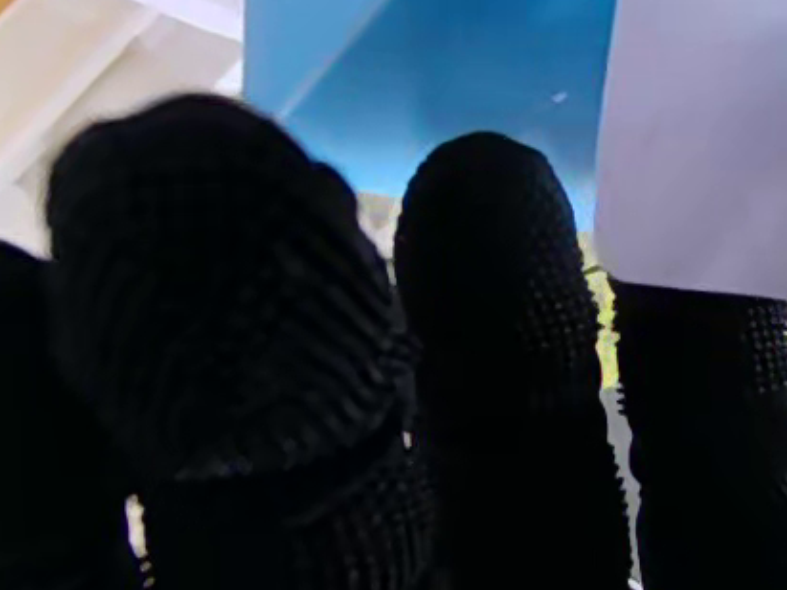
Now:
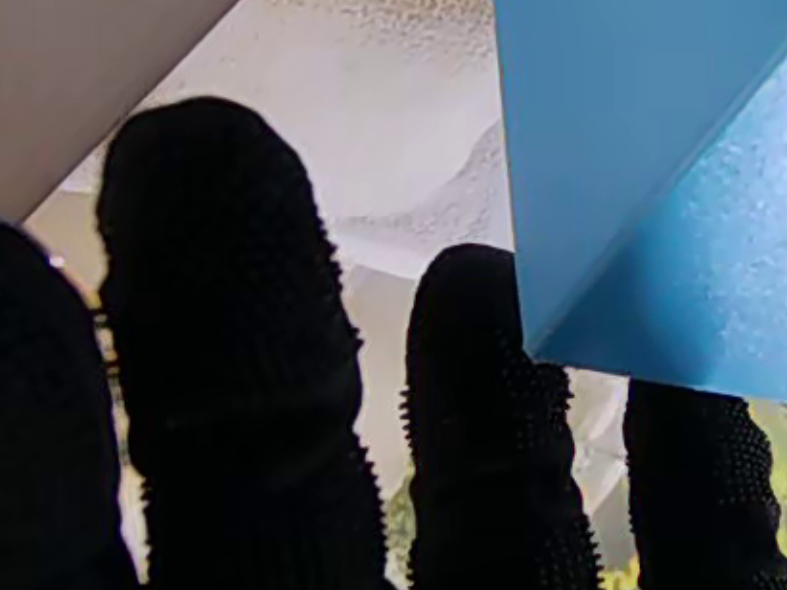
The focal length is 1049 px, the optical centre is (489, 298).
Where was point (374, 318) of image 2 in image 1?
[182, 75]
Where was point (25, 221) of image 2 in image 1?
out of view
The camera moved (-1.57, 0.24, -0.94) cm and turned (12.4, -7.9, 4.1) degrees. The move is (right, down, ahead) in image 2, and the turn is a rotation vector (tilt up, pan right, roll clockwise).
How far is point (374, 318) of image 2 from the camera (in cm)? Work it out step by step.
Match in image 1: (182, 75)
Lens distortion: small
With the camera's turn undone = (182, 75) rotated by (-12.4, 7.9, -4.1) degrees = (332, 325)
Disparity in x = 332 - 374 = -42 px
Pixels from centre = 332 - 489 = -157 px
Depth = (focal length · move right - pixels from centre · move ahead) / disparity = (1049 · (-1.57) - (-157) · (-0.94)) / (-42) = (-1646.93 - 147.58) / (-42) = -1794.51 / (-42) = 42.7 cm
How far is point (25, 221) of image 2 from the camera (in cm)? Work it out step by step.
Match in image 1: out of view, so can't triangulate
Depth by eye ≈ 42.8 cm
